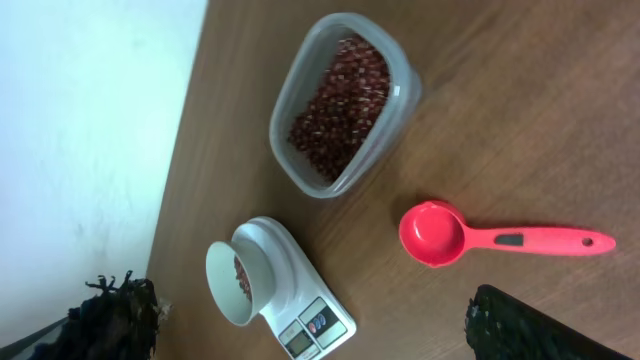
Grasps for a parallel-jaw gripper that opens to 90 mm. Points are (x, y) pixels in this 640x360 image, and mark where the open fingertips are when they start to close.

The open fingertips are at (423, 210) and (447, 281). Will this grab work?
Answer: No

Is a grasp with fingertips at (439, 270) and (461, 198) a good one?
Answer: Yes

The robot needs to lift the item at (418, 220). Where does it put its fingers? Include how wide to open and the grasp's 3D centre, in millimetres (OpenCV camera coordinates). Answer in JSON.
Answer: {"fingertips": [[441, 271], [453, 194]], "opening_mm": 79, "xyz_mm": [123, 52, 306]}

